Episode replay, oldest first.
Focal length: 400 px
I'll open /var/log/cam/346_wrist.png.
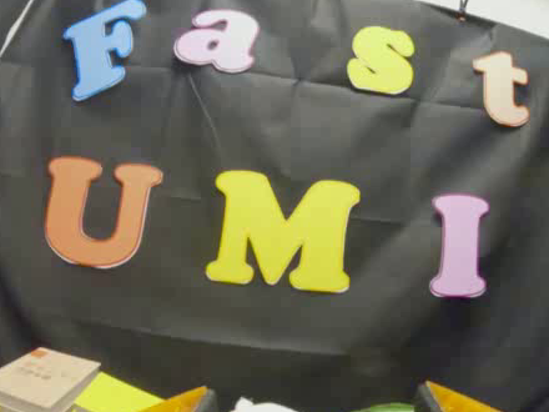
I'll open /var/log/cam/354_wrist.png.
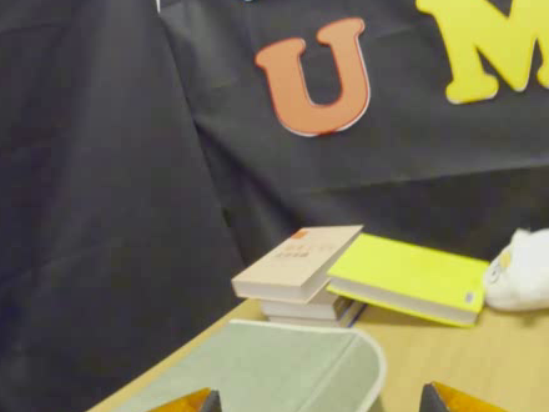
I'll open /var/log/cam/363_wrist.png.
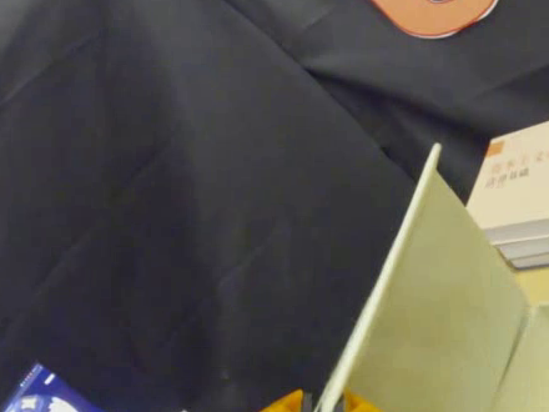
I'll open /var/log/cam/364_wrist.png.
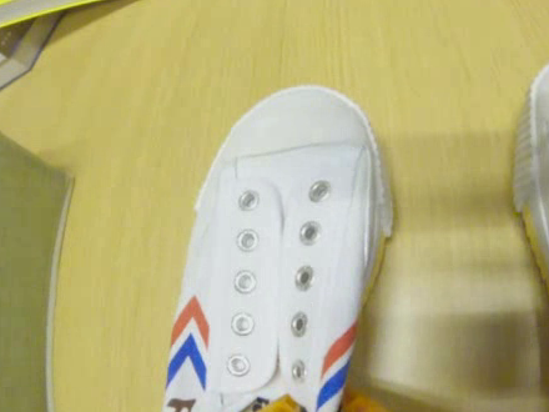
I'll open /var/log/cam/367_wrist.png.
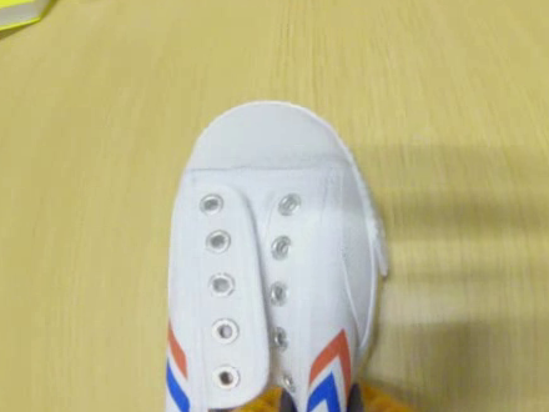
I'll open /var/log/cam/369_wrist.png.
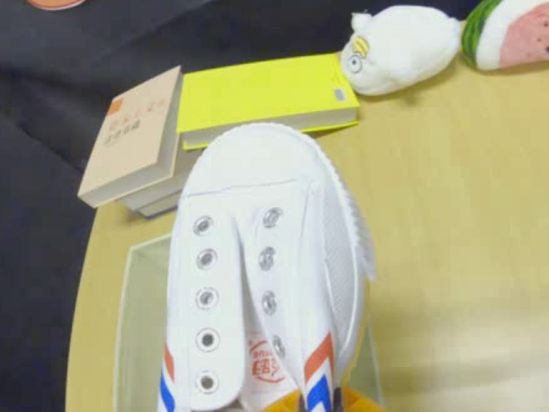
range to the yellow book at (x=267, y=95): 58.3 cm
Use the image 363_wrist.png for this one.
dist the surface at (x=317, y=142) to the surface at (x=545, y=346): 73.5 cm
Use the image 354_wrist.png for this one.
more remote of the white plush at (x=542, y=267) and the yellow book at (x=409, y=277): the yellow book
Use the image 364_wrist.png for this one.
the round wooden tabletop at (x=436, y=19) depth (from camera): 21.0 cm
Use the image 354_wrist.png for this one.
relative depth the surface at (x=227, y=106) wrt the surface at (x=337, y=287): 47.6 cm
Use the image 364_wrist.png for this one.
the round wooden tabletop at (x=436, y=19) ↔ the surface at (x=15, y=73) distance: 49.0 cm
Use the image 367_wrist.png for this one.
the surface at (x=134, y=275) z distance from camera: 18.5 cm
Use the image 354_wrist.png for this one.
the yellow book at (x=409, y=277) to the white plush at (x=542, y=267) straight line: 20.8 cm
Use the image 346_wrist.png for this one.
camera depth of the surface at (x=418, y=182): 97.2 cm
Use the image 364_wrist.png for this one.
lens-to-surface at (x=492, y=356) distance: 13.5 cm
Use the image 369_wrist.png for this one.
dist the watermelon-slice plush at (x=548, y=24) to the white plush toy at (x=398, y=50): 22.7 cm
